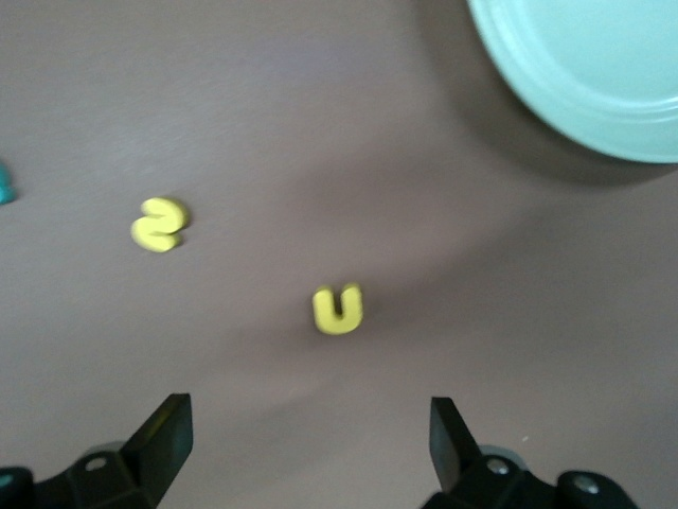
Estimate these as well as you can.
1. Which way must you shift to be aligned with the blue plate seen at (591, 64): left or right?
Right
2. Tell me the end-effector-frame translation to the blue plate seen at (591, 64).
0.125 m right, 0.144 m up, 0.036 m forward
